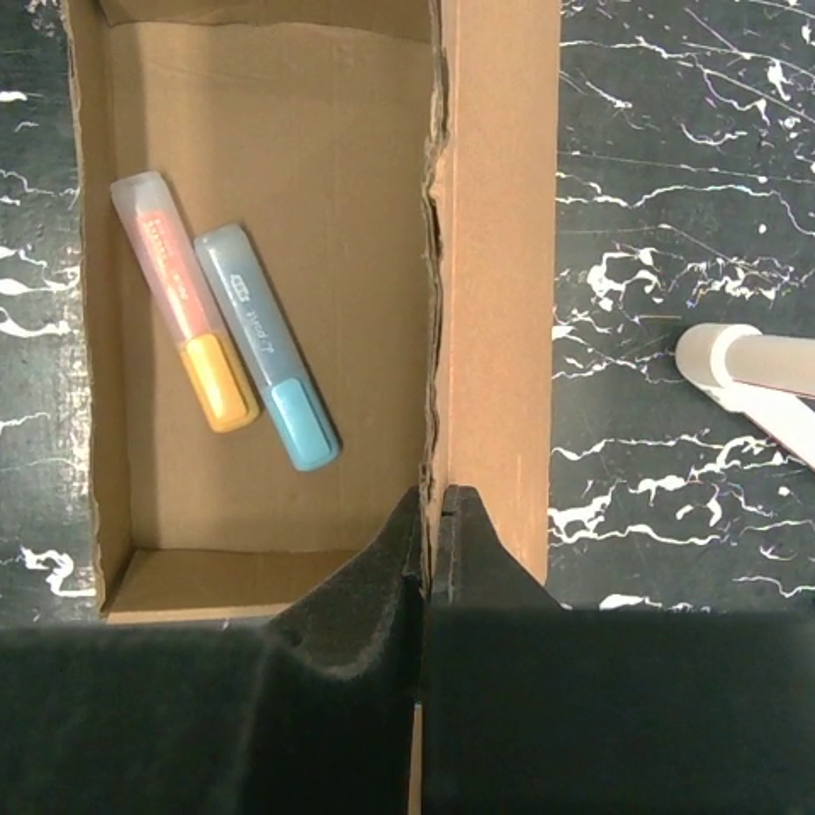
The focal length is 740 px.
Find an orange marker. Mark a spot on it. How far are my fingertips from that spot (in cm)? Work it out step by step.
Where the fingertips would meet: at (439, 502), depth ≈ 14.9 cm
Orange marker: at (145, 202), depth ≈ 31.9 cm
Ahead = object depth − fingertip depth = 31.9 − 14.9 = 17.0 cm
Right of the fingertips ≈ -13.8 cm
Down from the fingertips ≈ -11.0 cm
Distance = √(ahead² + right² + down²) = √(17.0² + (-13.8)² + (-11.0)²) = 24.5 cm
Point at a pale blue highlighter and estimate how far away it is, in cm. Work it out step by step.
Location: (224, 247)
Opposite edges: (215, 231), (321, 466)
Apparent span = √((321 − 215)² + (466 − 231)²) = 258 px
Real span ≈ 11.7 cm
Distance = focal length × real span ÷ apparent span = 740 × 11.7 ÷ 258 = 33.6 cm
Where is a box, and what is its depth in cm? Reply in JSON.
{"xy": [340, 123], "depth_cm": 34.3}
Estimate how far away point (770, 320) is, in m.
0.423
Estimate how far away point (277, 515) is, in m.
0.361
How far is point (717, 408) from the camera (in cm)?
42.2
